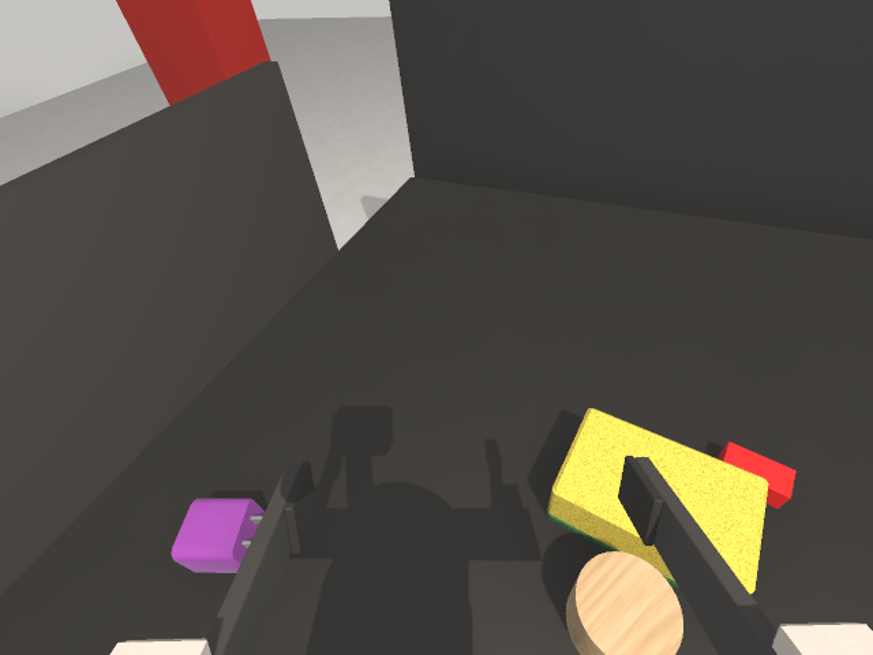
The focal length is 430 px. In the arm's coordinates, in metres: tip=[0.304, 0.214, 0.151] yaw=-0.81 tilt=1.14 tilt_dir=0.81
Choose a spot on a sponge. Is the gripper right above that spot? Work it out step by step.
Sponge: pixel (688, 471)
Where the gripper would land if lowered straight down: (480, 597)
Offset right in the picture: about 0.109 m
Offset up in the picture: about 0.044 m
Picture right, in the arm's axes = (cos(yaw), sin(yaw)) = (cos(-0.81), sin(-0.81)) = (0.689, -0.724)
Picture up, in the arm's axes = (-sin(yaw), cos(yaw)) = (0.724, 0.689)
Move = offset right * picture right + offset up * picture up = 0.109 * (0.689, -0.724) + 0.044 * (0.724, 0.689) = (0.107, -0.049) m
Target = tip + move = (0.304, 0.214) + (0.107, -0.049) = (0.411, 0.165) m
Length of the move = sqrt(0.107^2 + (-0.049)^2) = 0.118 m
Lined up (within 0.02 m)? 0.118 >= 0.02, so no
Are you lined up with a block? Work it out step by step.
Block: pixel (764, 468)
Where the gripper would land if lowered straight down: (480, 597)
Offset right in the picture: about 0.160 m
Offset up in the picture: about 0.052 m
Picture right, in the arm's axes = (cos(yaw), sin(yaw)) = (cos(-0.81), sin(-0.81)) = (0.689, -0.724)
Picture up, in the arm's axes = (-sin(yaw), cos(yaw)) = (0.724, 0.689)
Move = offset right * picture right + offset up * picture up = 0.160 * (0.689, -0.724) + 0.052 * (0.724, 0.689) = (0.148, -0.080) m
Target = tip + move = (0.304, 0.214) + (0.148, -0.080) = (0.452, 0.134) m
Length of the move = sqrt(0.148^2 + (-0.080)^2) = 0.168 m
Lined up (within 0.02 m)? 0.168 >= 0.02, so no
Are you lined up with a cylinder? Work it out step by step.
Cylinder: pixel (624, 609)
Where the gripper would land if lowered straight down: (480, 597)
Offset right in the picture: about 0.059 m
Offset up in the picture: about -0.013 m
Picture right, in the arm's axes = (cos(yaw), sin(yaw)) = (cos(-0.81), sin(-0.81)) = (0.689, -0.724)
Picture up, in the arm's axes = (-sin(yaw), cos(yaw)) = (0.724, 0.689)
Move = offset right * picture right + offset up * picture up = 0.059 * (0.689, -0.724) + (-0.013) * (0.724, 0.689) = (0.031, -0.052) m
Target = tip + move = (0.304, 0.214) + (0.031, -0.052) = (0.335, 0.162) m
Length of the move = sqrt(0.031^2 + (-0.052)^2) = 0.061 m
Lined up (within 0.02 m)? 0.061 >= 0.02, so no
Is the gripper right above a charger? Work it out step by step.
Charger: pixel (217, 534)
Where the gripper would land if lowered straight down: (480, 597)
Offset right in the picture: about -0.134 m
Offset up in the picture: about 0.028 m
Picture right, in the arm's axes = (cos(yaw), sin(yaw)) = (cos(-0.81), sin(-0.81)) = (0.689, -0.724)
Picture up, in the arm's axes = (-sin(yaw), cos(yaw)) = (0.724, 0.689)
Move = offset right * picture right + offset up * picture up = -0.134 * (0.689, -0.724) + 0.028 * (0.724, 0.689) = (-0.072, 0.116) m
Target = tip + move = (0.304, 0.214) + (-0.072, 0.116) = (0.232, 0.330) m
Length of the move = sqrt((-0.072)^2 + 0.116^2) = 0.137 m
Lined up (within 0.02 m)? 0.137 >= 0.02, so no
